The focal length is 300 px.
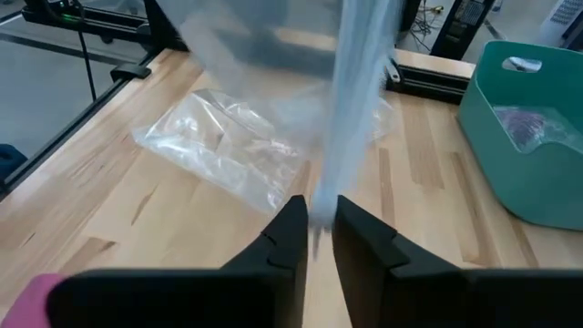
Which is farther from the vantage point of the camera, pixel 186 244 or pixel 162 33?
pixel 162 33

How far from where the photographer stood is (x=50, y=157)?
0.350 meters

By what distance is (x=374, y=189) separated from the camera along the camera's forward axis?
0.379 m

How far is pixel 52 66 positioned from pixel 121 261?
2064mm

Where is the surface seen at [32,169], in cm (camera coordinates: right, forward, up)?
(-29.4, 33.5, -0.6)

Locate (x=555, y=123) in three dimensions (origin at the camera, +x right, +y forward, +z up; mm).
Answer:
(396, 438, 60)

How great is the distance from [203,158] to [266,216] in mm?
101

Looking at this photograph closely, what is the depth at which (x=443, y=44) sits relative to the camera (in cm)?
240.0

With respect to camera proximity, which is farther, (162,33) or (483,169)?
(162,33)

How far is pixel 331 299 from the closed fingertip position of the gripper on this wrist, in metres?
0.203

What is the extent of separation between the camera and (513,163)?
353 mm

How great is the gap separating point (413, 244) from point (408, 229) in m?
0.299

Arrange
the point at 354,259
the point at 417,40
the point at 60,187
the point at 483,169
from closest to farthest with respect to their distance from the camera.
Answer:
the point at 354,259
the point at 60,187
the point at 483,169
the point at 417,40

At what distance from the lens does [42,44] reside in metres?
1.919

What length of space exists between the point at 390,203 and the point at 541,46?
0.370m

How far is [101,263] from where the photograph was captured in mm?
273

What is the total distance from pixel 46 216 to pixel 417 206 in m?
0.413

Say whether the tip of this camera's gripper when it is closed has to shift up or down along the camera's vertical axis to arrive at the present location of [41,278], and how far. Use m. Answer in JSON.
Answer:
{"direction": "down", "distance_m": 0.067}

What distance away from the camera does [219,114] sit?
1.225ft

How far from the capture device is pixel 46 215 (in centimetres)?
29.9

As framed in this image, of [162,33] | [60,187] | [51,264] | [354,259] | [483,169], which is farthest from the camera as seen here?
[162,33]

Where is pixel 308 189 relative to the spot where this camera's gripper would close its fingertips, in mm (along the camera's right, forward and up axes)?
(12, 258, -13)

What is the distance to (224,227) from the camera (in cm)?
31.5

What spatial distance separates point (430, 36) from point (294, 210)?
3130 millimetres

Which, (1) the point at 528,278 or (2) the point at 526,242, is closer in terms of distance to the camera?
(1) the point at 528,278

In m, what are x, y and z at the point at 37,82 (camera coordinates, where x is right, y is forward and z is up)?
(-1.415, 1.644, 0.455)

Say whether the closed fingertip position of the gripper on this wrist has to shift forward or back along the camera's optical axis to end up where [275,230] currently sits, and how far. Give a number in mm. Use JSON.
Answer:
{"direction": "back", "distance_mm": 33}
